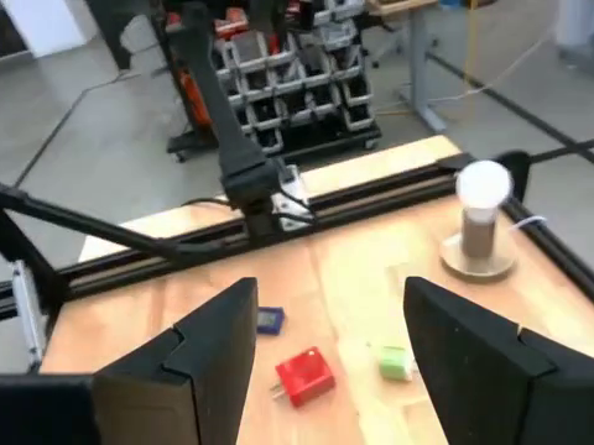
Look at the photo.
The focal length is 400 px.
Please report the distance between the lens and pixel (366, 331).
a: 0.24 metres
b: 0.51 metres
b
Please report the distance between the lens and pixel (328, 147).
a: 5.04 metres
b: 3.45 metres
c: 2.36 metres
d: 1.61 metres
c
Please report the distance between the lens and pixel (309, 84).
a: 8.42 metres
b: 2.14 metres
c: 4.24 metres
b
